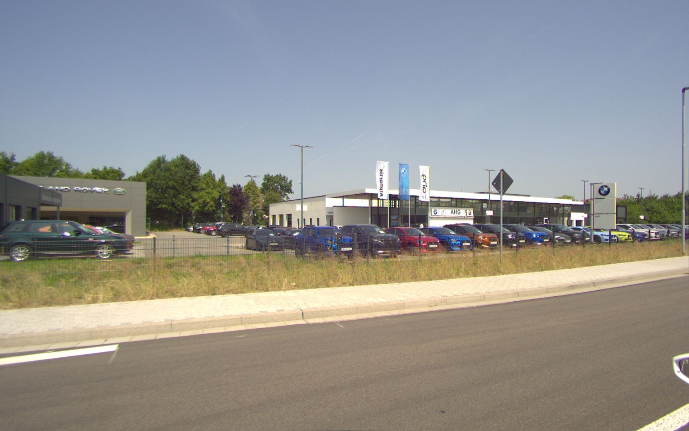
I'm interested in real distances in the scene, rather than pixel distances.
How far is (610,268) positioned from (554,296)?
17.8ft

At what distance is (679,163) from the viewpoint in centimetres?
1687

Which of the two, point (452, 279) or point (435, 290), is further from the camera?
point (452, 279)

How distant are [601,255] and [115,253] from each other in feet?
66.7

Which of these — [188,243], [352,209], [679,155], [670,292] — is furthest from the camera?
[352,209]

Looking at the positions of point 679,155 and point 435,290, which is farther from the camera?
point 679,155

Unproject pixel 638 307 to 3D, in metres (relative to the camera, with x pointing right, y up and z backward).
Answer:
(5.48, -1.62, -6.64)

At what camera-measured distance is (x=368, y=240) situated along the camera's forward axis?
34.8 ft

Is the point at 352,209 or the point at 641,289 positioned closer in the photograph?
the point at 641,289

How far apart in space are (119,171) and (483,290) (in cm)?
8652

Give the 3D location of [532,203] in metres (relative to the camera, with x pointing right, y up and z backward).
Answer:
(35.88, 2.73, -68.56)

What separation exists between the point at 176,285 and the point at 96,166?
273ft

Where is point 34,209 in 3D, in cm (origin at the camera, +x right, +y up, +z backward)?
(-2160, 60, -2442)

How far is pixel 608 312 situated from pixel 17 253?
2036 cm

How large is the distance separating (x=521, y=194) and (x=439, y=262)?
212 feet

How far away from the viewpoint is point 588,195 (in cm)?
2741

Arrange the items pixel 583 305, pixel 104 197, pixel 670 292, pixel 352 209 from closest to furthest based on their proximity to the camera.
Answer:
pixel 583 305
pixel 670 292
pixel 104 197
pixel 352 209

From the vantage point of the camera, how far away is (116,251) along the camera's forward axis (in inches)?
657

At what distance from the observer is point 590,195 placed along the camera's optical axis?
26.6 meters

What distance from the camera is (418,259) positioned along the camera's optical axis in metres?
9.29

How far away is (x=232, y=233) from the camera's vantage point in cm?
4340

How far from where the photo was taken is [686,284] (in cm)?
924

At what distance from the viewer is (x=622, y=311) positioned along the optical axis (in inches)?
251
